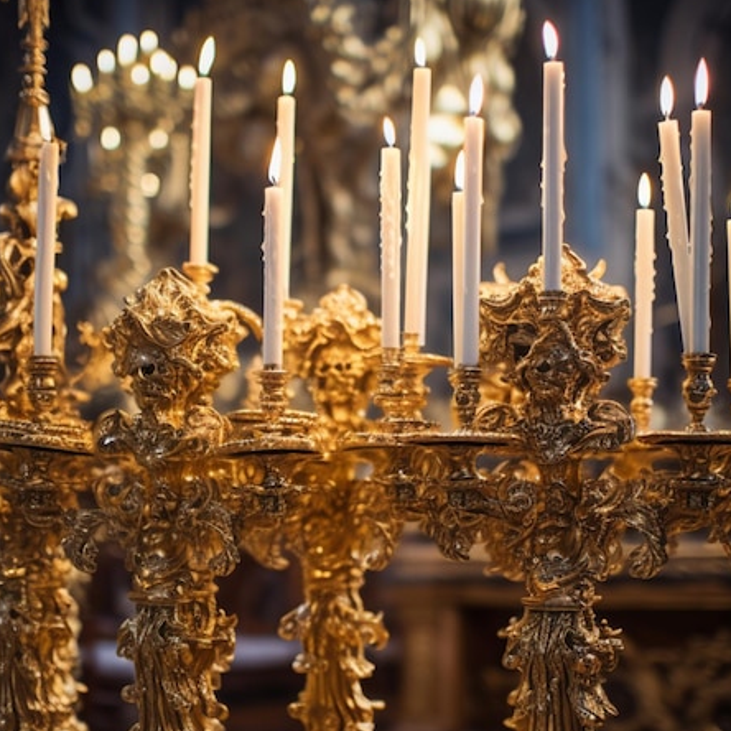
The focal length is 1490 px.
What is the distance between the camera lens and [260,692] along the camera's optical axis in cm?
689

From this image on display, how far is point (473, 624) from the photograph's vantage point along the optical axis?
4.73 meters

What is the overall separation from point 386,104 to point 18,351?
5.33 meters

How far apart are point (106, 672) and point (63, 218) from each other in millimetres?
3144

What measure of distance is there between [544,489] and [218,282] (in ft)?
23.6

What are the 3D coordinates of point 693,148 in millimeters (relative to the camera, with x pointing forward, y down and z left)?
(1733, -251, -381)

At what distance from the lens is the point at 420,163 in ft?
6.61

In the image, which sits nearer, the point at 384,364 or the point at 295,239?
the point at 384,364

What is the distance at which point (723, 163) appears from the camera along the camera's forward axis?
7.44 metres

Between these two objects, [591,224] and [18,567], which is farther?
[591,224]

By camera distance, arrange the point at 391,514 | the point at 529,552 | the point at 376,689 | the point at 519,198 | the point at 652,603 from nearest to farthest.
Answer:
1. the point at 529,552
2. the point at 391,514
3. the point at 652,603
4. the point at 376,689
5. the point at 519,198

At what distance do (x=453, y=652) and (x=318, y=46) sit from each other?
3913 mm

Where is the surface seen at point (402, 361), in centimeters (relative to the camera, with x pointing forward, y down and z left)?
(192, -1, -5)

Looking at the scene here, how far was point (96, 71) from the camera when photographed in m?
8.05

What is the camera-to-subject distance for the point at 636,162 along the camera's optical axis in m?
7.80

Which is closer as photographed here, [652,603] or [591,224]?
[652,603]

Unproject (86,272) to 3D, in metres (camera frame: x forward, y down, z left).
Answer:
(9.81, -0.61, 1.84)

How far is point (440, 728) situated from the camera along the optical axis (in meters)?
4.62

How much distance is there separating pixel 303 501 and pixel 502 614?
267cm

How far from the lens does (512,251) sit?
323 inches

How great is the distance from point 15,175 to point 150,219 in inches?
223

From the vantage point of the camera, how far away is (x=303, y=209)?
8005 mm

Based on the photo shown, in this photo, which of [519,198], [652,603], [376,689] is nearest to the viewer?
[652,603]
